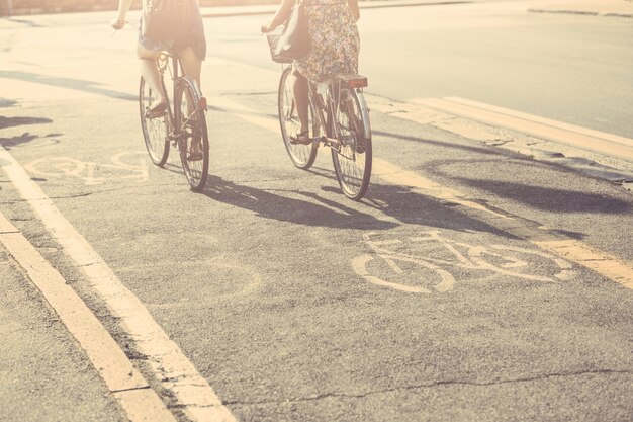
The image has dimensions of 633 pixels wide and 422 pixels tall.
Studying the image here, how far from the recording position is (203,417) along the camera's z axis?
12.8 feet

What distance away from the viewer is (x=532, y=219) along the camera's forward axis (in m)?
6.82

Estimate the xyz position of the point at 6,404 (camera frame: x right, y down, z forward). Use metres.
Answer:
(-1.16, 0.72, 4.04)

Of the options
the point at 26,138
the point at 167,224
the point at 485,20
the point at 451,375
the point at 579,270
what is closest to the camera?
the point at 451,375

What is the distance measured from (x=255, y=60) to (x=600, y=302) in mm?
12959

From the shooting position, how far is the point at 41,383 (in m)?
4.24

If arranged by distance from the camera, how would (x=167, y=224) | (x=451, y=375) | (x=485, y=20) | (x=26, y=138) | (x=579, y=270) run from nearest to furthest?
(x=451, y=375), (x=579, y=270), (x=167, y=224), (x=26, y=138), (x=485, y=20)

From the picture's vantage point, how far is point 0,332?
484cm

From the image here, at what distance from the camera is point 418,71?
614 inches

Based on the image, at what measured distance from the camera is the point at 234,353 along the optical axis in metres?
4.54

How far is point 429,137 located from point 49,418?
6582 millimetres

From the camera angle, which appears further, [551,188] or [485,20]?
[485,20]

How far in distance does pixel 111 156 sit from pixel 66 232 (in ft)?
8.75

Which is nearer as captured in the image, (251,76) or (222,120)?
(222,120)

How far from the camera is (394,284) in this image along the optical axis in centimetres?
546

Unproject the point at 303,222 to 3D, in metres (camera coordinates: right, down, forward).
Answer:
(-0.08, 0.07, 6.85)

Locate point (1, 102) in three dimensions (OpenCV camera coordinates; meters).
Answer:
(-3.72, -1.28, 12.71)

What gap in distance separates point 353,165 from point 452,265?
1.80 m

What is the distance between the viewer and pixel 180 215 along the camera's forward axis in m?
7.11

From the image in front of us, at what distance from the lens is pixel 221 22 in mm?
28766

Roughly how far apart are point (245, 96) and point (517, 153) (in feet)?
15.1

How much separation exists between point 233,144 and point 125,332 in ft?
16.5
